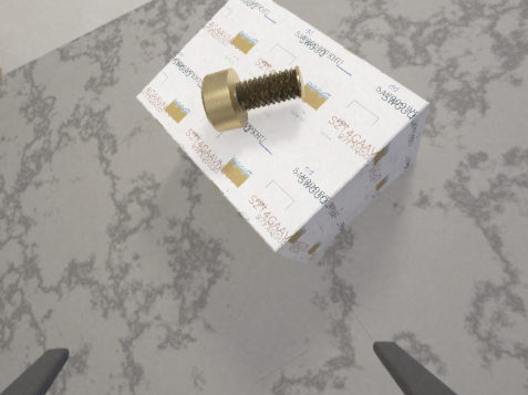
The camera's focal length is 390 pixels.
1. Is the target, the bolt, left or right of where the fingers are?
Options: left | right
right
2. what in-plane offset gets the end effector aligned with the box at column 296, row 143 in the wrist cam view
Options: left: 3.8 cm / up: 6.0 cm | left: 3.8 cm / down: 6.0 cm | right: 3.8 cm / down: 6.0 cm | right: 3.8 cm / up: 6.0 cm
right: 3.8 cm / up: 6.0 cm
3. How much does the wrist need to advance for the fingertips to be even with the box?
Options: 4.6 cm | 8.1 cm
8.1 cm
4. Which way should you move, and how far in each direction, so you point directly at the point at column 354, row 84?
Options: right: 6.7 cm / up: 8.9 cm | left: 6.7 cm / up: 8.9 cm | left: 6.7 cm / down: 8.9 cm | right: 6.7 cm / down: 8.9 cm
right: 6.7 cm / up: 8.9 cm
5. In this wrist-cam shot, should you move up or down to point straight at the bolt?
Options: up | down
up
6. Give the straight-line distance between the point at column 94, row 79 and the tool tip.
Options: 66.1 cm | 32.1 cm | 7.6 cm | 15.6 cm
32.1 cm
7. how far ahead along the gripper direction is the bolt
Options: 1.2 cm | 7.8 cm | 4.2 cm | 2.3 cm
7.8 cm
